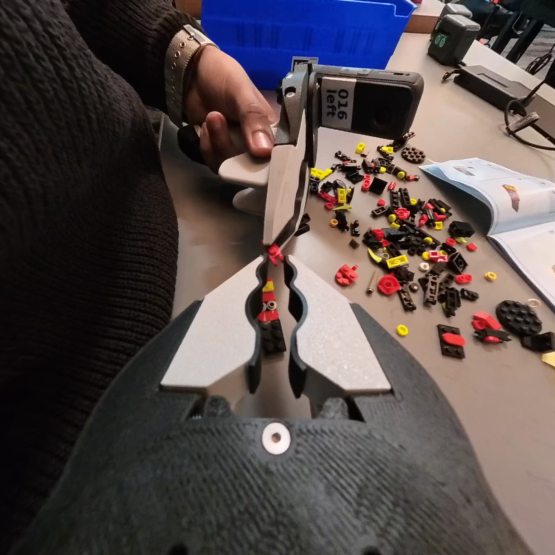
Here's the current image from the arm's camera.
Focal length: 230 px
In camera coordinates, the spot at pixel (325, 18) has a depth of 31 centimetres.
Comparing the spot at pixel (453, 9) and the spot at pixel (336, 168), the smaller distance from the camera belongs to the spot at pixel (336, 168).
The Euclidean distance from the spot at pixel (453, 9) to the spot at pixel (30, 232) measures 87 centimetres.
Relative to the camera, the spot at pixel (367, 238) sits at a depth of 23 centimetres.
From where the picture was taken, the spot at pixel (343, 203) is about 25 centimetres away.
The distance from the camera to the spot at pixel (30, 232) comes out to 11 centimetres.
